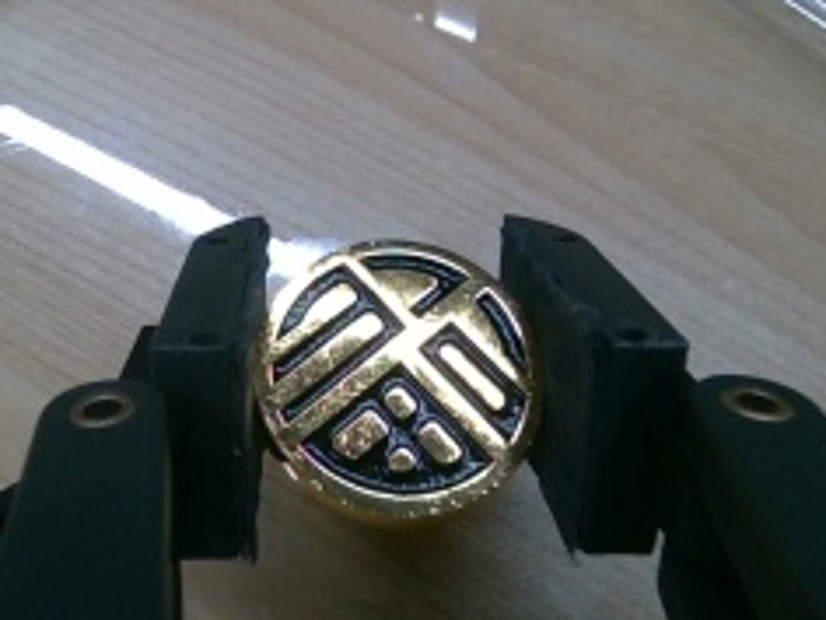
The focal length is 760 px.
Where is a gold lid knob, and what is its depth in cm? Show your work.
Location: (397, 380)
Opposite edges: (368, 242), (423, 517)
Apparent size = sqrt((423 - 368)^2 + (517 - 242)^2) = 280 px
Actual size: about 2.8 cm
Distance from the camera = focal length * actual size / apparent size = 760 * 2.8 / 280 = 7.6 cm
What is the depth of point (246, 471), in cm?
7.2
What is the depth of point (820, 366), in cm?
12.5
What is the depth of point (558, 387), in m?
0.078
